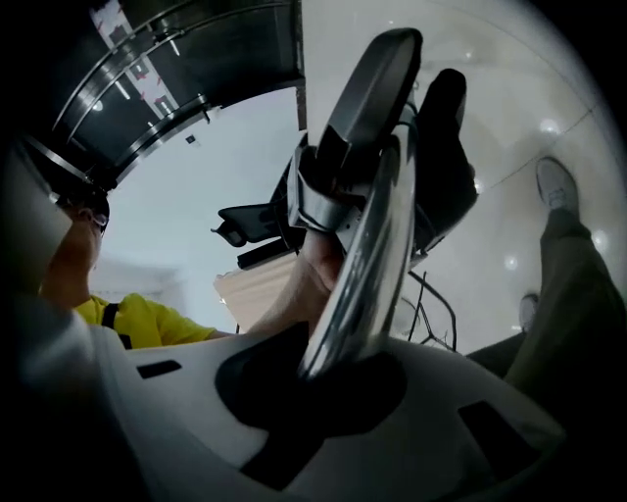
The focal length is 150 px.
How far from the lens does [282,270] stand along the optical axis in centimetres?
163.4

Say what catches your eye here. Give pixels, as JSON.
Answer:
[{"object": "chrome pole", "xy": [362, 275]}]

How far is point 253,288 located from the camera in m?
1.63
